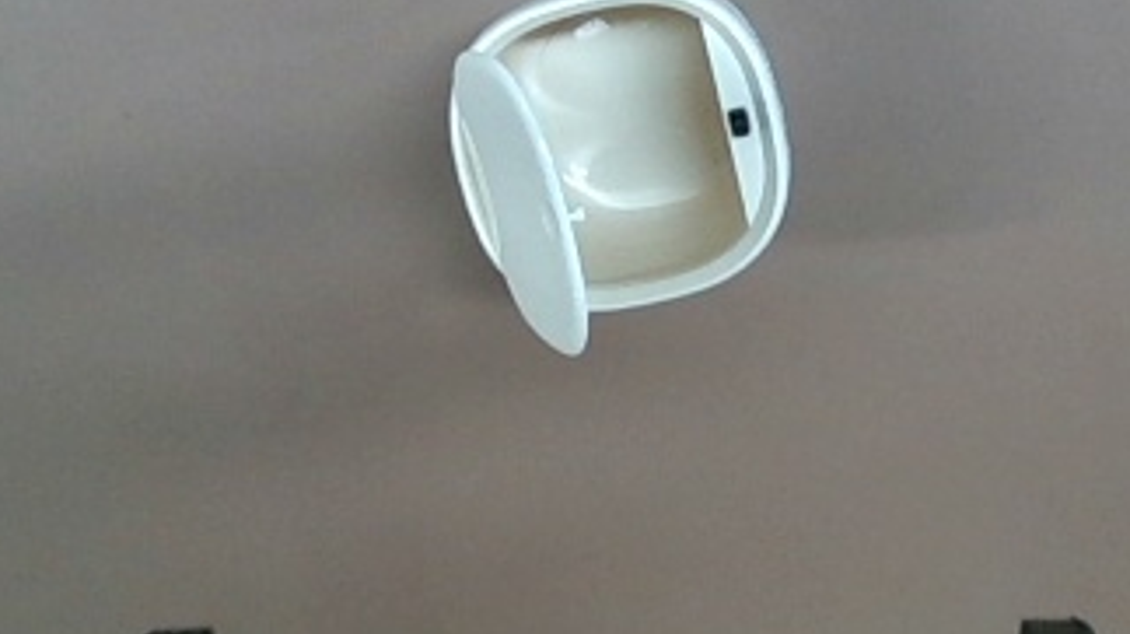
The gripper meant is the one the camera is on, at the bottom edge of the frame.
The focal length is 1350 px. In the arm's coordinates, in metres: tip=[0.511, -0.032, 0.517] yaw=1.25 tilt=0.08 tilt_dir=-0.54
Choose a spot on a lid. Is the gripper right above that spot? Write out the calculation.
Lid: at (509, 208)
Spot straight below the gripper: (715, 76)
Offset right in the picture: about -0.086 m
Offset up in the picture: about -0.053 m
Picture right, in the arm's axes = (cos(yaw), sin(yaw)) = (cos(1.25), sin(1.25)) = (0.315, 0.949)
Picture up, in the arm's axes = (-sin(yaw), cos(yaw)) = (-0.949, 0.315)
Move = offset right * picture right + offset up * picture up = -0.086 * (0.315, 0.949) + (-0.053) * (-0.949, 0.315) = (0.023, -0.098) m
New position = tip + move = (0.511, -0.032) + (0.023, -0.098) = (0.534, -0.130) m
Length of the move = sqrt(0.023^2 + (-0.098)^2) = 0.101 m
Lined up (within 0.02 m)? 0.101 >= 0.02, so no
